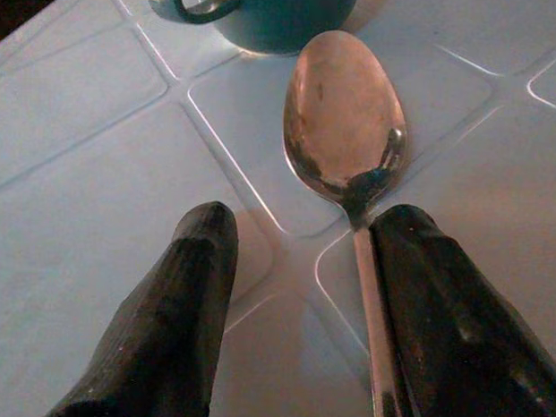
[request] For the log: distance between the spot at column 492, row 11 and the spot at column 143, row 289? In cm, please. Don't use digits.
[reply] nineteen centimetres
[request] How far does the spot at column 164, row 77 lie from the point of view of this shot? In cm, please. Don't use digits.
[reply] seventeen centimetres
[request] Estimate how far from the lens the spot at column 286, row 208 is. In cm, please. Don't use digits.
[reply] twelve centimetres
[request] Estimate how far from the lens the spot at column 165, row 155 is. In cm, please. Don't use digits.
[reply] fourteen centimetres
